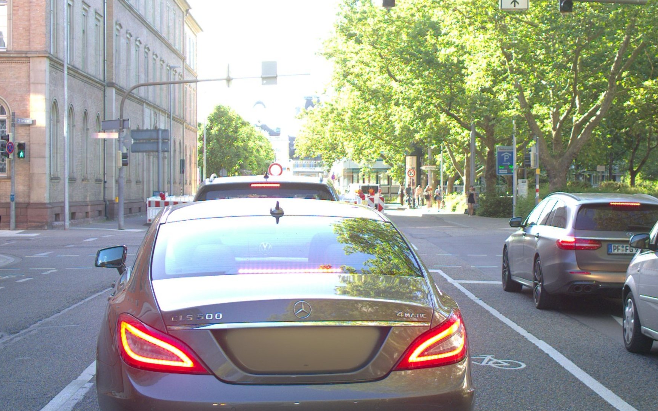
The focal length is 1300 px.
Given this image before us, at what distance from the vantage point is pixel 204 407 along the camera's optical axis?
5651 millimetres

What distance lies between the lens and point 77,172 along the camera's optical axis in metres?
47.9

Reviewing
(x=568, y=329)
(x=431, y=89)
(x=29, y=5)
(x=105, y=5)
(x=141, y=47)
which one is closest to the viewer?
(x=568, y=329)

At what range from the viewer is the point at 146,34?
2510 inches

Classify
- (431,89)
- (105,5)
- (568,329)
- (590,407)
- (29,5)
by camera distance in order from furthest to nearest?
1. (431,89)
2. (105,5)
3. (29,5)
4. (568,329)
5. (590,407)

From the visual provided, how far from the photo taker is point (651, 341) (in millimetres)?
11849

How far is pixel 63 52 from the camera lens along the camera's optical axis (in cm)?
4606

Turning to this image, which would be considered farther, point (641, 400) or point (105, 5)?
point (105, 5)

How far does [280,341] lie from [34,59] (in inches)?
1579

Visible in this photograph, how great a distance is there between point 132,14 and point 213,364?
181 feet

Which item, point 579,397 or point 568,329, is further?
point 568,329

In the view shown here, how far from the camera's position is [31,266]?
2516 centimetres

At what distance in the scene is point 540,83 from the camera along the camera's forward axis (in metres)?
52.5

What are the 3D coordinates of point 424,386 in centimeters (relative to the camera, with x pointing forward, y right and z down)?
(577, 42, 80)

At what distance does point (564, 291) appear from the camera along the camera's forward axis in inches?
620

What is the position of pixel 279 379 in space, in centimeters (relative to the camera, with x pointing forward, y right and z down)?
(569, -22, 76)

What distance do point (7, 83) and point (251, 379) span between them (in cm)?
4031

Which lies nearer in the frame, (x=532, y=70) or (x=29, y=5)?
(x=29, y=5)

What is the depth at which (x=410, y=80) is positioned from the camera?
72720 mm

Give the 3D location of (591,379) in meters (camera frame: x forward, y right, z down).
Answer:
(10.41, 2.11, 1.39)

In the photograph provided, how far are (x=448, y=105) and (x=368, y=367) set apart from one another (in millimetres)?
63826

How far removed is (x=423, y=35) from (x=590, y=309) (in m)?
51.6

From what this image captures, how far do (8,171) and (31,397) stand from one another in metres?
36.2
